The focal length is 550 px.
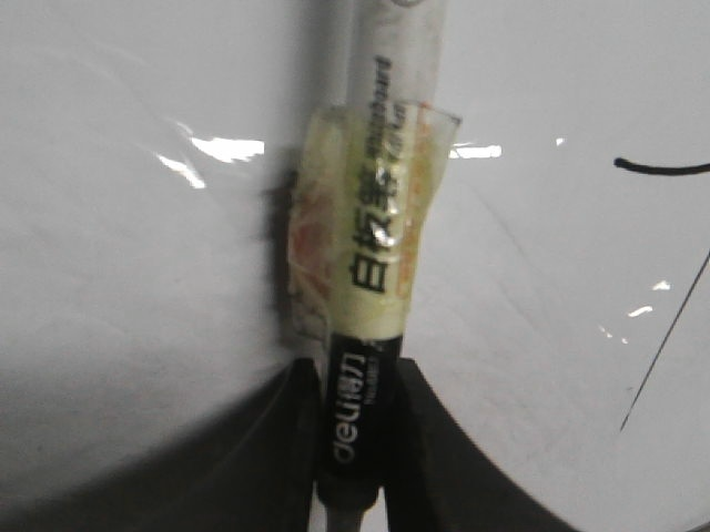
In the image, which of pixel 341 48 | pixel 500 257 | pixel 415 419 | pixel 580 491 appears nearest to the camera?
pixel 415 419

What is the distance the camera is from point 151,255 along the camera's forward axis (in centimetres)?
10.5

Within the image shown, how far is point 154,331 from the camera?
109mm

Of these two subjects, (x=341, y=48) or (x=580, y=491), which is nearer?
(x=341, y=48)

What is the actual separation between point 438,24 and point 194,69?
45mm

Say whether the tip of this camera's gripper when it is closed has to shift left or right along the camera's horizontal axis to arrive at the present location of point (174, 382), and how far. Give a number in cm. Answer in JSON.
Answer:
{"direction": "left", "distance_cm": 3.7}

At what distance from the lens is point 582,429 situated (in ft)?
0.568

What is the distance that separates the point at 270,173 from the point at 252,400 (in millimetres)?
51

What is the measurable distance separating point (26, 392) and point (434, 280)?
88 mm

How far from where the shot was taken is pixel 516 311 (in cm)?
14.9

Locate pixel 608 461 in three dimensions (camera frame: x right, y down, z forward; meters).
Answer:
(0.084, 0.072, 0.183)

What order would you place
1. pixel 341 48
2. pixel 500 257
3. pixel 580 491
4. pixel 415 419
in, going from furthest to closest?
1. pixel 580 491
2. pixel 500 257
3. pixel 341 48
4. pixel 415 419

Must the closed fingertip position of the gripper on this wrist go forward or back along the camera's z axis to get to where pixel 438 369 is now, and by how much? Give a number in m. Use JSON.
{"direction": "forward", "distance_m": 0.026}

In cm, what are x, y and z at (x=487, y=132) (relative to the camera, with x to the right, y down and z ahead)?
(3.1, -2.6, 13.0)

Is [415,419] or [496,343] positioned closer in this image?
[415,419]

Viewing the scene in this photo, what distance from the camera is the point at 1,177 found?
9.2cm

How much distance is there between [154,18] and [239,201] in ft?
0.116

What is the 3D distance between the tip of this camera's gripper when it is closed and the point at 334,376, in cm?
2.4

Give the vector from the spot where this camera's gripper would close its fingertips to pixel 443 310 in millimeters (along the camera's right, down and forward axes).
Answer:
(22, -16, 22)

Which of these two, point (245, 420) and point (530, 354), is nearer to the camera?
point (245, 420)

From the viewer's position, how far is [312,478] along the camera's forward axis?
7.9 centimetres

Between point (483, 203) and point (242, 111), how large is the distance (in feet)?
0.206

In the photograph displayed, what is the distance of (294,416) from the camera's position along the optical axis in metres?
0.088

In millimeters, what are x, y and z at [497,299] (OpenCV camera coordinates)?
(37, 15, 145)

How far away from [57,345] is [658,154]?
0.157m

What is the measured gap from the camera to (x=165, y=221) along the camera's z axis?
0.104 m

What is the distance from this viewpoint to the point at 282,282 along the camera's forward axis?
117 mm
